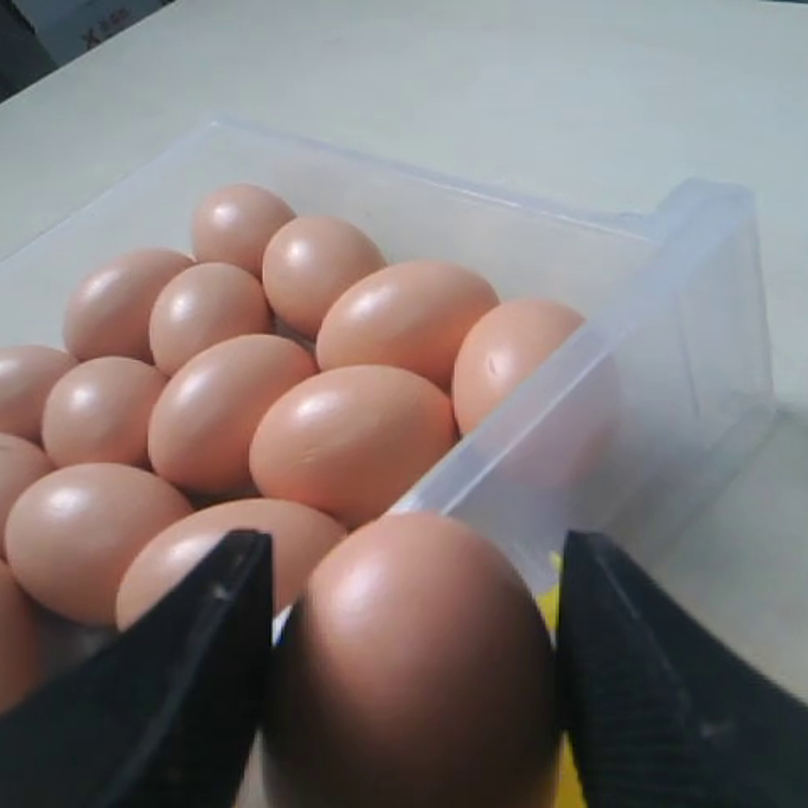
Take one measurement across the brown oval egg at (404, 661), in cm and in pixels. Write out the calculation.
Actual size ≈ 3.6 cm
Edge pixels: (271, 661), (552, 661)
Size in the image = 552 - 271 = 281 px
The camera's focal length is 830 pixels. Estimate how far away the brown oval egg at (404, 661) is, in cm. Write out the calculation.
Depth = focal length * actual size / size in the image = 830 * 3.6 / 281 = 10.6 cm
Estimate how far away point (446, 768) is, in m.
0.094
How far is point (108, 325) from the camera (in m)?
0.309
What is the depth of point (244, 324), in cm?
28.4
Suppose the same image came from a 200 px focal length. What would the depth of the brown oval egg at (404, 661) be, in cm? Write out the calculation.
Depth = focal length * actual size / size in the image = 200 * 3.6 / 281 = 2.6 cm
